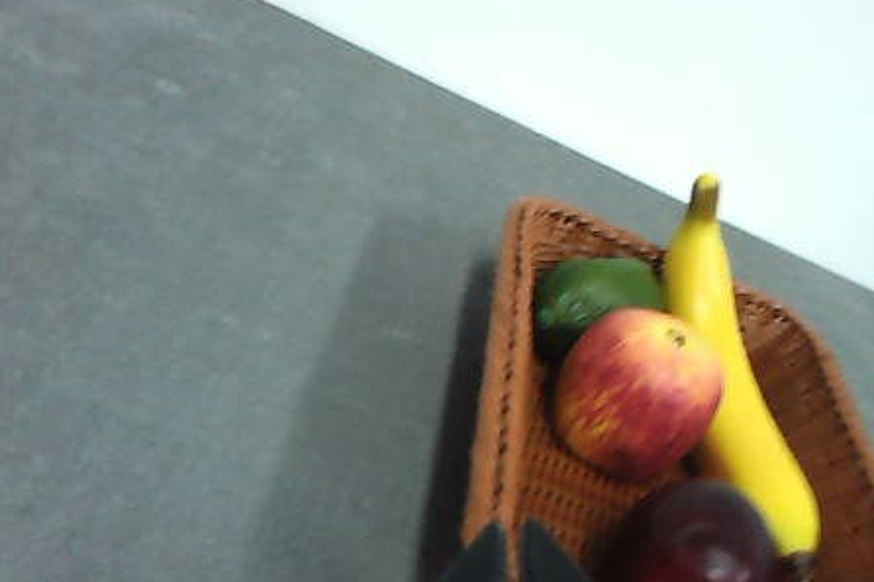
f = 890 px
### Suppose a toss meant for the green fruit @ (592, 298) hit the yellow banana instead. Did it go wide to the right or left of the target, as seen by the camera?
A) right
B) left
A

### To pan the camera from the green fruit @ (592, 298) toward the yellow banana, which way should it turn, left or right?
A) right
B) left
A

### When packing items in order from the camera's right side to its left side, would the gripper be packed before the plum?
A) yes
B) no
B

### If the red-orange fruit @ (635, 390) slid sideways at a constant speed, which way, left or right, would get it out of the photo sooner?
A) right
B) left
A

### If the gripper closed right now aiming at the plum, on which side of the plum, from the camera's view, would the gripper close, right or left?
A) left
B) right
A

